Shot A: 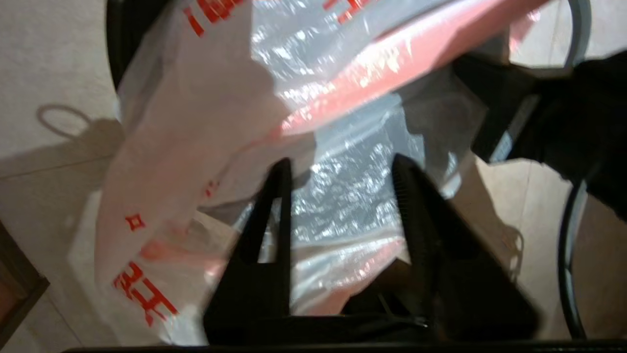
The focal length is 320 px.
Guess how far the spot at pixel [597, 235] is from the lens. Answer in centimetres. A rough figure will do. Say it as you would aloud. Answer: Seventy-eight centimetres
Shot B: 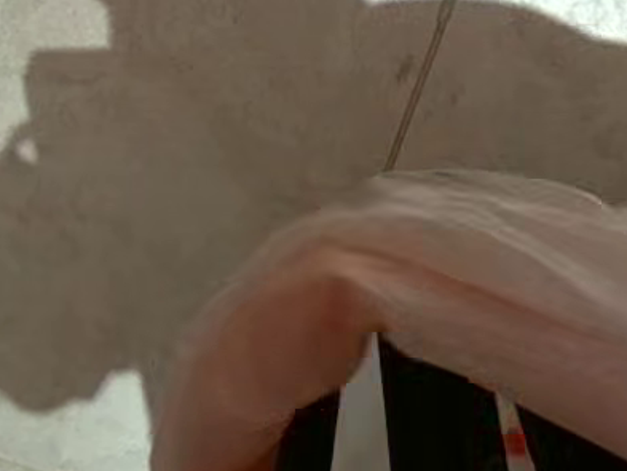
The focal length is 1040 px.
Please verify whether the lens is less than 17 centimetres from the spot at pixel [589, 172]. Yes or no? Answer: No
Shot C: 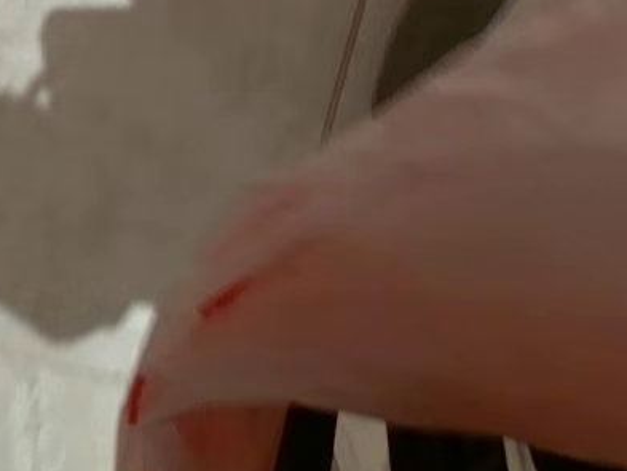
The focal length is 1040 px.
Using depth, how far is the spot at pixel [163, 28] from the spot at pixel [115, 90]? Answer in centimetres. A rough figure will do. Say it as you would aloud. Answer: Three centimetres
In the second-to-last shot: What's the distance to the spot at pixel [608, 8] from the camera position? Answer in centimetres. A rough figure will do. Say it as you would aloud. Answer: Thirty-seven centimetres
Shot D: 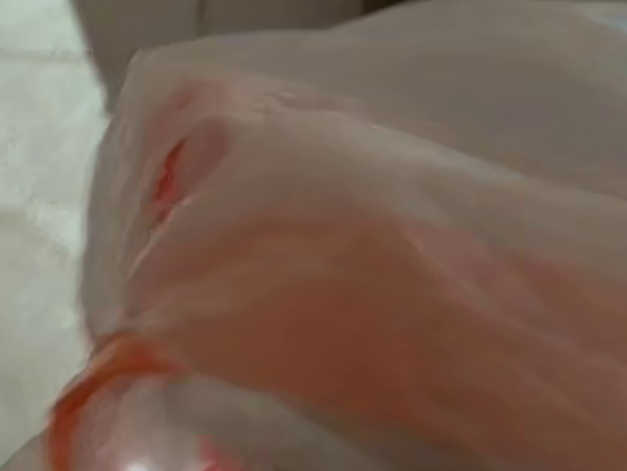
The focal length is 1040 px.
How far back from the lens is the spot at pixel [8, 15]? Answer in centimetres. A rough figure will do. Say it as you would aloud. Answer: Thirty-nine centimetres
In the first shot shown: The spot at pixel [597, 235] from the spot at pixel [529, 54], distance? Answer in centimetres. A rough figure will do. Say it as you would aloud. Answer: Fifty-four centimetres
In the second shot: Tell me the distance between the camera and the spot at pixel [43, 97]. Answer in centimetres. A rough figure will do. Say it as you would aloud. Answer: Thirty-nine centimetres
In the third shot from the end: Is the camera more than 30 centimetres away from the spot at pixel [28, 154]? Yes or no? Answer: Yes
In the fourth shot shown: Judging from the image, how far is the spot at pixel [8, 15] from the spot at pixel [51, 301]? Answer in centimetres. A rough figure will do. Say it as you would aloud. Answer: Fifteen centimetres
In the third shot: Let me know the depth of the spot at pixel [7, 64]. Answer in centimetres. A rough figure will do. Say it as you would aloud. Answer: Forty centimetres
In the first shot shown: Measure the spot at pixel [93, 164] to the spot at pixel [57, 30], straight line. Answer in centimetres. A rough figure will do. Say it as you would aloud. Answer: Eighteen centimetres
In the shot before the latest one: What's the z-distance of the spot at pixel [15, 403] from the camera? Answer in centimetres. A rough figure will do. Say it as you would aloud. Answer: Forty-three centimetres
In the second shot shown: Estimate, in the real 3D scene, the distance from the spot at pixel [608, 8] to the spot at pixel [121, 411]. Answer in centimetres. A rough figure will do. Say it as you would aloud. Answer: Twenty-four centimetres
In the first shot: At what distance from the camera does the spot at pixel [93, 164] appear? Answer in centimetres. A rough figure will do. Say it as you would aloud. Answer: Forty-six centimetres
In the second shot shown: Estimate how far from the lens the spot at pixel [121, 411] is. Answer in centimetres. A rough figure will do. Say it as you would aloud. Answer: Forty centimetres
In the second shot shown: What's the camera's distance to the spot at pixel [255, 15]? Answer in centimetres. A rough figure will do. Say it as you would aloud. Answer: Thirty-eight centimetres
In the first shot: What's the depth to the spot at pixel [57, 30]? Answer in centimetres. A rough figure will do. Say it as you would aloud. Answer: Thirty-nine centimetres
